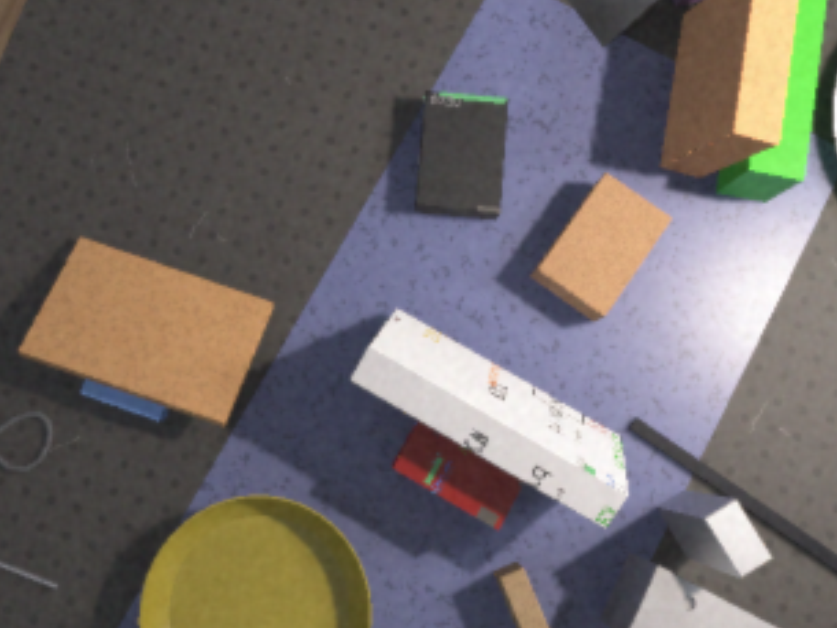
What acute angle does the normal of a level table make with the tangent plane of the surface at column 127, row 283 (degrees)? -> approximately 72°
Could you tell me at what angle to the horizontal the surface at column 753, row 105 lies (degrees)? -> approximately 10°
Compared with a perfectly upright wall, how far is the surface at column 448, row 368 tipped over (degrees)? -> approximately 24°
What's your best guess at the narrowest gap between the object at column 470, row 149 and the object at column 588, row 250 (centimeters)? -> approximately 3.7 cm
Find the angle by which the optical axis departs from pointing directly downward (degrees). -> approximately 7°
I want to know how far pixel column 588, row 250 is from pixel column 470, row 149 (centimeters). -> approximately 9.4 cm
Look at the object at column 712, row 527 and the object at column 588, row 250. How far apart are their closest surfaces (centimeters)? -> approximately 11.1 cm
